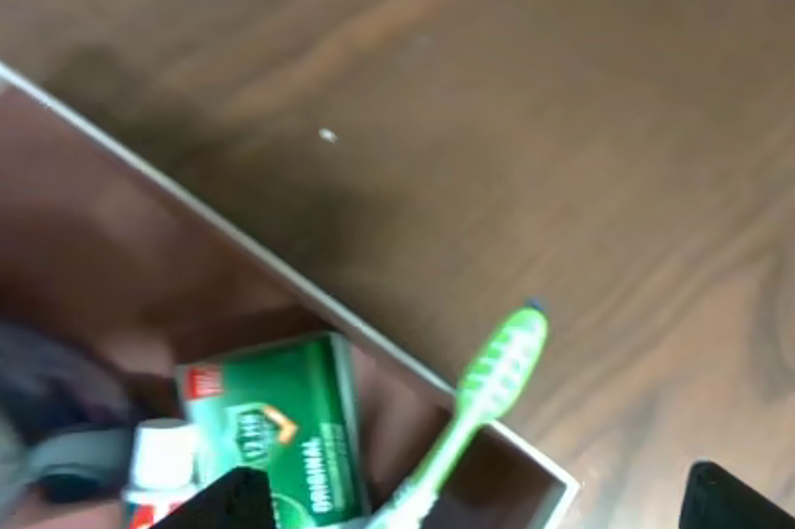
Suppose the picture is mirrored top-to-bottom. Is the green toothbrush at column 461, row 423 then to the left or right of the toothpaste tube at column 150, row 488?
right

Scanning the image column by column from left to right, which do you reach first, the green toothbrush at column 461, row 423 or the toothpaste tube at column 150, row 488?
the toothpaste tube

